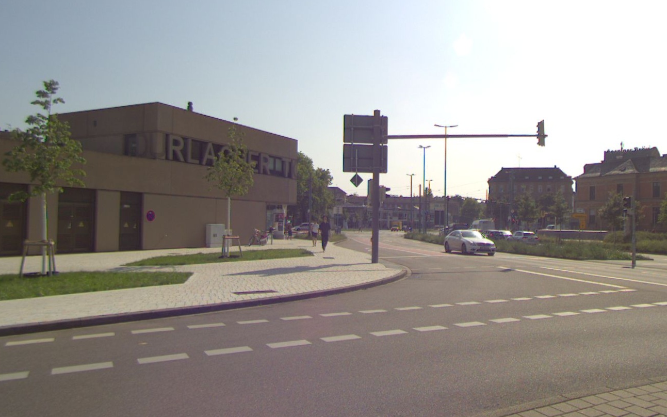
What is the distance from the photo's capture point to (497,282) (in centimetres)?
1217

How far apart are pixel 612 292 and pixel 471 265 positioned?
25.3ft

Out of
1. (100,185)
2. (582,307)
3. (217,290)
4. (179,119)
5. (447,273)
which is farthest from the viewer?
(179,119)

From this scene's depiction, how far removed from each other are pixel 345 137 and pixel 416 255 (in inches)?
250

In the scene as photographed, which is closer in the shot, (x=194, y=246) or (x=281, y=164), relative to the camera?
(x=194, y=246)

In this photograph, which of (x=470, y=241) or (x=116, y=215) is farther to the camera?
(x=470, y=241)

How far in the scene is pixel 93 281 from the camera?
12.5 metres

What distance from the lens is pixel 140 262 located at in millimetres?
19140

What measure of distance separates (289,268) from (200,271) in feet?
8.81

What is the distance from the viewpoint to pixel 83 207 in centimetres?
2491

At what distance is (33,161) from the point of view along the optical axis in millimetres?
16123

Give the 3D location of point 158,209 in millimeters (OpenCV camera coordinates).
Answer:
(-9168, 62, 28083)

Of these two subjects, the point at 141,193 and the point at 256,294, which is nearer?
the point at 256,294

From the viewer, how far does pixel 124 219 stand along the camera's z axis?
87.9 ft

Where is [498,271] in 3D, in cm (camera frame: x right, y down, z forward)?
(520, 191, 1552)

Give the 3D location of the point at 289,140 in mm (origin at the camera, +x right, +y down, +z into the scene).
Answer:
(-3192, -4853, 38222)

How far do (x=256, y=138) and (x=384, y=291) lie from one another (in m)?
25.6

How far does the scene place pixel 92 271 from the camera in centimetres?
1564

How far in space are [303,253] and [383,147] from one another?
5.86 m

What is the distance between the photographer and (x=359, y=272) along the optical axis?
47.5 ft

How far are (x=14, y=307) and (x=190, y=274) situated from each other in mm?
6271

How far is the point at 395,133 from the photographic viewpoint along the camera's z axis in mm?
21487

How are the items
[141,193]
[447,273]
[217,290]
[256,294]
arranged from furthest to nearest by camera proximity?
[141,193] > [447,273] > [217,290] > [256,294]
